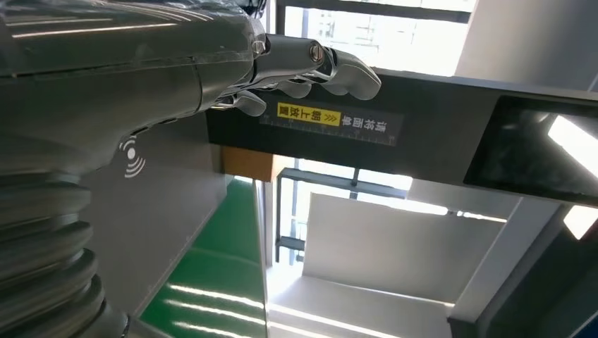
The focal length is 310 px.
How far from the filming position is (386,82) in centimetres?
34.8
